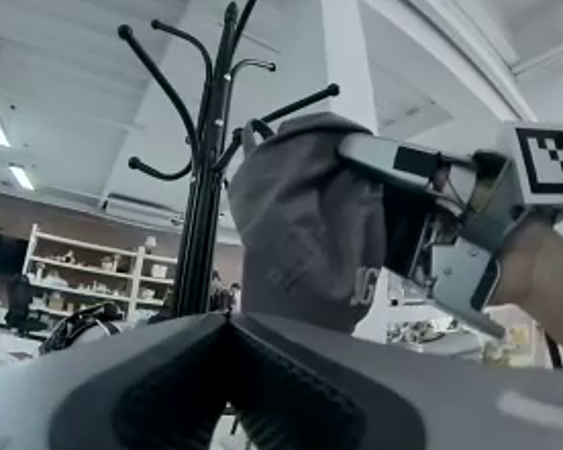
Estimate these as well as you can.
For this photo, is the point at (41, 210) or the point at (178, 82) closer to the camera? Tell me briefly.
The nearer one is the point at (178, 82).
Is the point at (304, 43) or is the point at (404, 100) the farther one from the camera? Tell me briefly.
The point at (404, 100) is more distant.
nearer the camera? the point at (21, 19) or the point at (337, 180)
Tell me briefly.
The point at (337, 180) is the nearer one.
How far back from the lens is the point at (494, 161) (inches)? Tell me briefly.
That's 8.2 inches.
